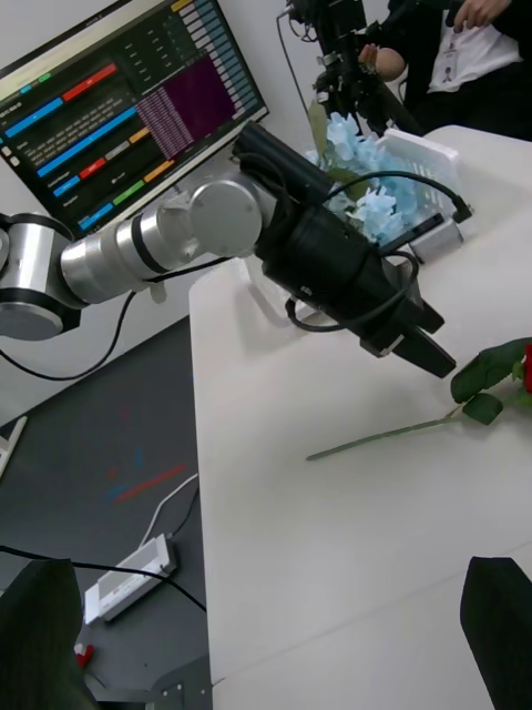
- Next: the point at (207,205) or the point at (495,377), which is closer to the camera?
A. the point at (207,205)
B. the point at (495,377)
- A
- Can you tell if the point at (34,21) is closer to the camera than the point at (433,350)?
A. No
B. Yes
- A
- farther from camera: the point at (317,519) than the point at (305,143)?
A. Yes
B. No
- B
